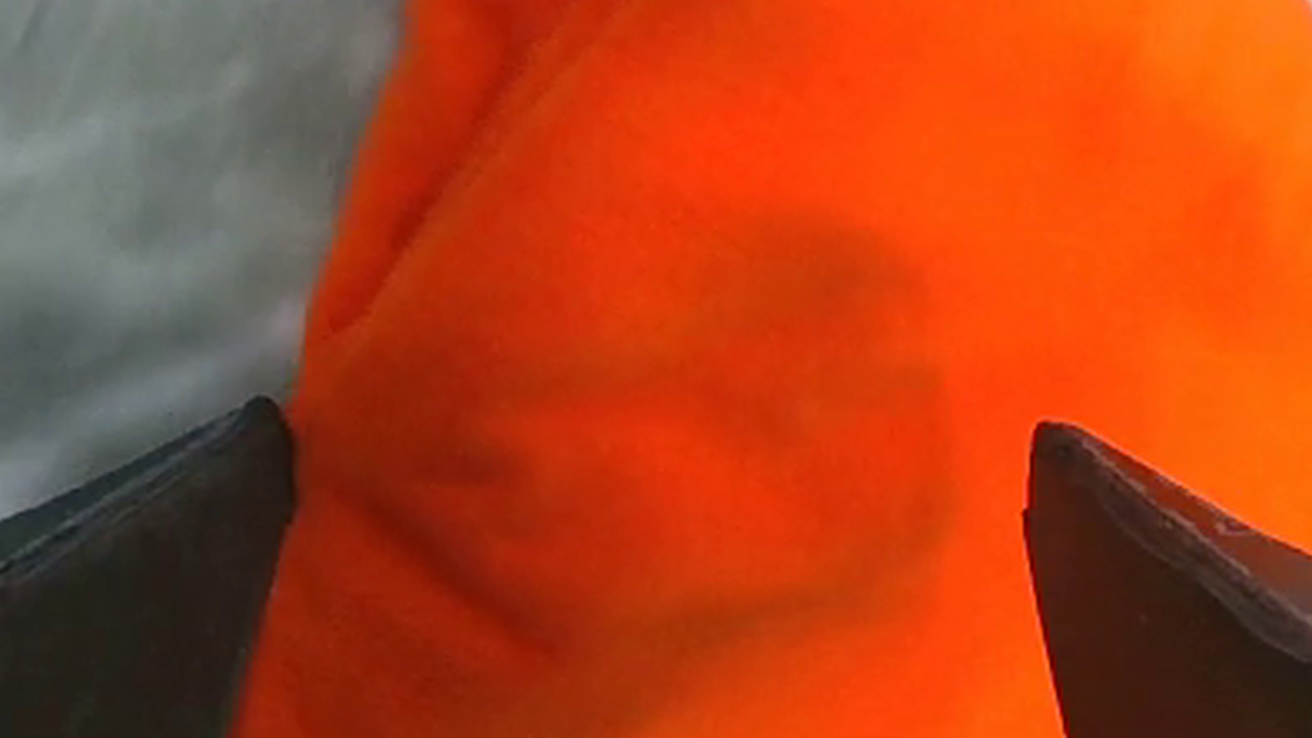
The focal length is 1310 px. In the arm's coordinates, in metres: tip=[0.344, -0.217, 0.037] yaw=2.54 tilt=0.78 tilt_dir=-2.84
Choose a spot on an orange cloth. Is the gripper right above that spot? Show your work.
Orange cloth: pixel (871, 108)
Going straight down, the gripper lands at: (589, 402)
Error right in the image ~ 0.041 m
Error up in the image ~ 0.033 m
Image right, in the arm's axes = (cos(yaw), sin(yaw)) = (cos(2.54), sin(2.54)) = (-0.824, 0.566)
Image up, in the arm's axes = (-sin(yaw), cos(yaw)) = (-0.566, -0.824)
Move = error right * image right + error up * image up = 0.041 * (-0.824, 0.566) + 0.033 * (-0.566, -0.824) = (-0.052, -0.004) m
Goal = tip + move = (0.344, -0.217) + (-0.052, -0.004) = (0.292, -0.221) m
Length of the move = sqrt((-0.052)**2 + (-0.004)**2) = 0.052 m
Lined up (within 0.02 m)? 0.052 >= 0.02, so no
